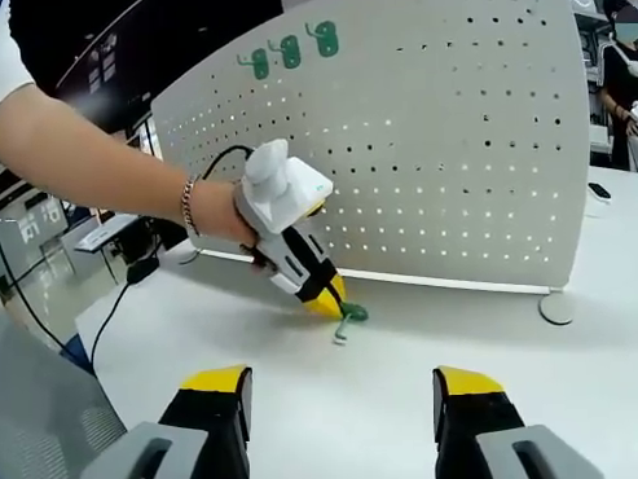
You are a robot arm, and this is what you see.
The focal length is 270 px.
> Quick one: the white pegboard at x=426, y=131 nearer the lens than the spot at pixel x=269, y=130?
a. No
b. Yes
b
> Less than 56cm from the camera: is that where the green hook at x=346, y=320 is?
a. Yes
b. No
a
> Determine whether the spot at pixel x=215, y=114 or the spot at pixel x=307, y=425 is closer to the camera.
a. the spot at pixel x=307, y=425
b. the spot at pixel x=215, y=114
a
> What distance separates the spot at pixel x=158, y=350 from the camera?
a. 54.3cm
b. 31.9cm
b
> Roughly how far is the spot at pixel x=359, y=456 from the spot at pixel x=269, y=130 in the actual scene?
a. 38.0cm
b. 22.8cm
a
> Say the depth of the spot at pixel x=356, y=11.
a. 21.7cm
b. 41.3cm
a
